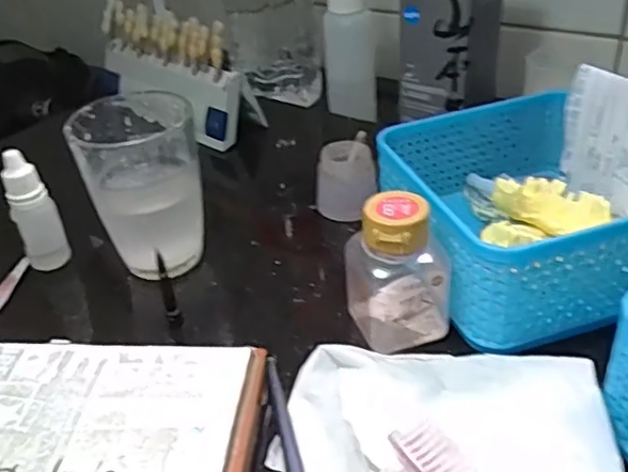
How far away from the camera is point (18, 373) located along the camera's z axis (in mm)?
294

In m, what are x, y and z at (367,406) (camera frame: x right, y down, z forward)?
(0.022, 0.071, 0.270)

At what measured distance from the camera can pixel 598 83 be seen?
13.55 inches

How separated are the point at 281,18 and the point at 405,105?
0.146 metres

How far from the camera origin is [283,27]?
0.566 meters

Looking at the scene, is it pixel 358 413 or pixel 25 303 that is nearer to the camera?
pixel 358 413

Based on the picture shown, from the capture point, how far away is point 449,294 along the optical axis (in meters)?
0.311

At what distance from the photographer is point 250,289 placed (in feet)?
2.086

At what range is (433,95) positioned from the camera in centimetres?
48.3

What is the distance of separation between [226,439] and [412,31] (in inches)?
12.74

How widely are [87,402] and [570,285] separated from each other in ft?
0.721

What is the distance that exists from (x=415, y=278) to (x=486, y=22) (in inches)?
9.95

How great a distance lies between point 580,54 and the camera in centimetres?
64.4

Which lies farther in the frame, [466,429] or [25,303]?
[25,303]

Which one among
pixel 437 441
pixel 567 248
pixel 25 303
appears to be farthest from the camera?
pixel 25 303

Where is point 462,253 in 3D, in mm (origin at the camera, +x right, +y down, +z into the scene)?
(67, 8, 294)

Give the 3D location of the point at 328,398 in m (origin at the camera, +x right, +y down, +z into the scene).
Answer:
(0.006, 0.072, 0.289)

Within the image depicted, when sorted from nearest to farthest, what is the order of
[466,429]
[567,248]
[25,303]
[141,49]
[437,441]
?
[437,441] → [466,429] → [567,248] → [25,303] → [141,49]

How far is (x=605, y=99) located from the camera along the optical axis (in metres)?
0.344

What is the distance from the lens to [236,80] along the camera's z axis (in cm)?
48.7

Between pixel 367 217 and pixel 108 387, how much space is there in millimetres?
137

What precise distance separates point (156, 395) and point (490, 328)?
6.03 inches

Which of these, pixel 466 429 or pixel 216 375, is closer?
pixel 466 429
